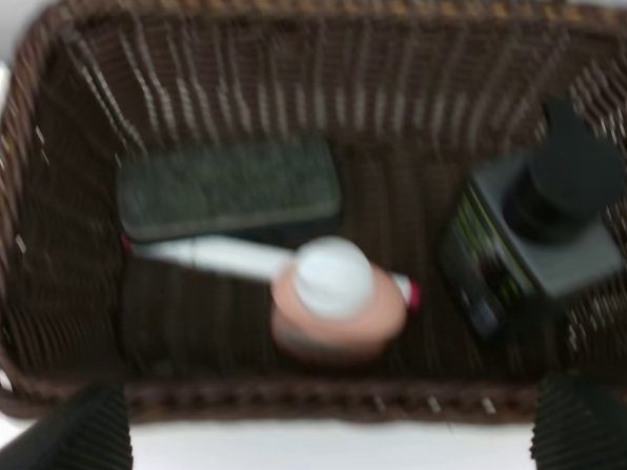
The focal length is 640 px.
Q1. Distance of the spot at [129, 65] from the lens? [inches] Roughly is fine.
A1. Roughly 14 in.

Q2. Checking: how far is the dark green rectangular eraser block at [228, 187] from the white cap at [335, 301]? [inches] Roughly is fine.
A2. Roughly 4 in.

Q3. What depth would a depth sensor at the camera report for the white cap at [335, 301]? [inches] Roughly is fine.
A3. Roughly 12 in.

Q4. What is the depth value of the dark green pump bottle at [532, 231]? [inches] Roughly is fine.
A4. Roughly 10 in.

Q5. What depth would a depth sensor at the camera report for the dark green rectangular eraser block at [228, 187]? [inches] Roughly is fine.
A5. Roughly 15 in.

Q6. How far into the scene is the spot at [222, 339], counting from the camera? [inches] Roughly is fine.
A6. Roughly 14 in.

